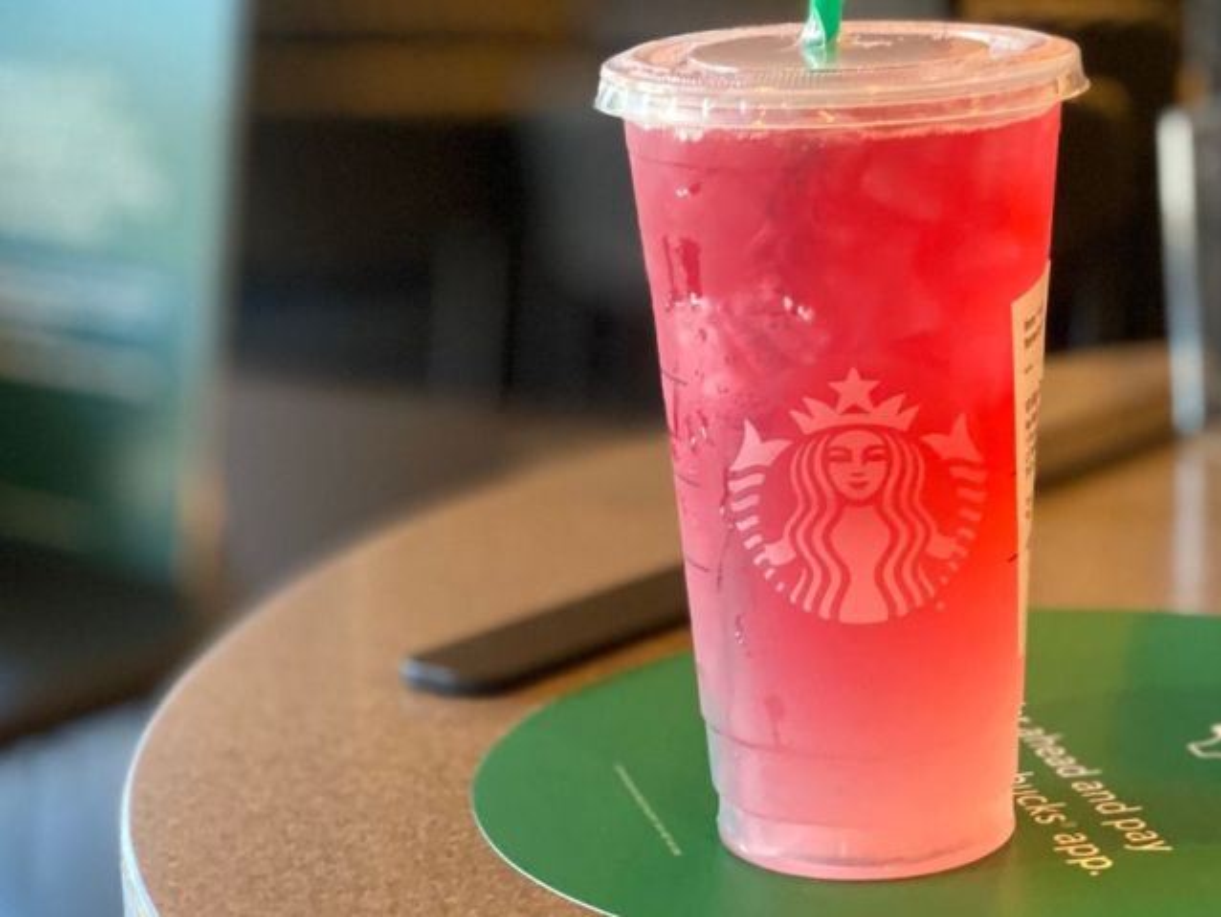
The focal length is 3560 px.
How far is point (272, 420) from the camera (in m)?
1.577
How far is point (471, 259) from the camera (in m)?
1.429
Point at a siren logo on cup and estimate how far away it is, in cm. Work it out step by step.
Location: (858, 504)
Opposite edges: (728, 502), (980, 506)
Span in the image = sqrt((980 - 728)**2 + (506 - 502)**2) = 252 px
Actual span ~ 5.3 cm
Depth = focal length * actual span / span in the image = 3560 * 5.3 / 252 = 74.9 cm
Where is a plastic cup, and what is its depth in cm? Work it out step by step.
Location: (850, 414)
Opposite edges: (844, 29), (867, 873)
Span in the image = sqrt((867 - 844)**2 + (873 - 29)**2) = 844 px
Actual span ~ 17.8 cm
Depth = focal length * actual span / span in the image = 3560 * 17.8 / 844 = 75.1 cm
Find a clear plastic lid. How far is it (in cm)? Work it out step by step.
Location: (841, 83)
Opposite edges: (599, 87), (1082, 67)
Span in the image = sqrt((1082 - 599)**2 + (87 - 67)**2) = 483 px
Actual span ~ 10.0 cm
Depth = focal length * actual span / span in the image = 3560 * 10.0 / 483 = 73.7 cm
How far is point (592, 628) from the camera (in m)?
0.956
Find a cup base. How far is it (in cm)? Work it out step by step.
Location: (846, 849)
Opposite edges: (724, 841), (1003, 845)
Span in the image = sqrt((1003 - 724)**2 + (845 - 841)**2) = 279 px
Actual span ~ 6.2 cm
Depth = focal length * actual span / span in the image = 3560 * 6.2 / 279 = 79.1 cm
